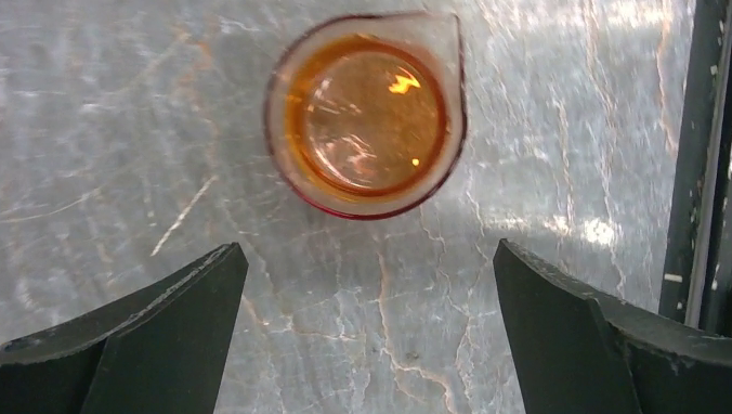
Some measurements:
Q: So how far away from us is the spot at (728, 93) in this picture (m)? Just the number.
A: 0.278
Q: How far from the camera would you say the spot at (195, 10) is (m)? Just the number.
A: 0.284
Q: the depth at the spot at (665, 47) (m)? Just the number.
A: 0.275
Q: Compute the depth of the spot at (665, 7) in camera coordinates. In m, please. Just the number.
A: 0.271
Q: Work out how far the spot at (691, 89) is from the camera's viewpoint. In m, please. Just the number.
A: 0.279
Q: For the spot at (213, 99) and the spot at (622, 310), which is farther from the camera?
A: spot at (213, 99)
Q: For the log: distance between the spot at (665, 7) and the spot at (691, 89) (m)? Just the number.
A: 0.052
